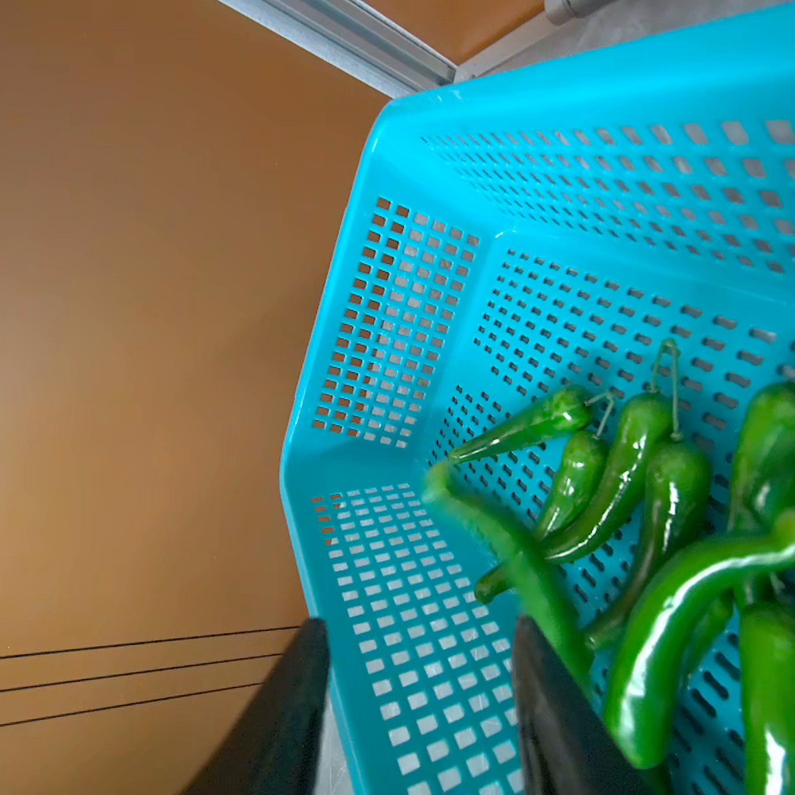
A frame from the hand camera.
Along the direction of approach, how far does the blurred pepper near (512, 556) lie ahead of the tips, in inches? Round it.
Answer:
4 inches.
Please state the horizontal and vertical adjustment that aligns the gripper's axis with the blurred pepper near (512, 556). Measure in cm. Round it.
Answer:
Right by 4 centimeters, then down by 8 centimeters.
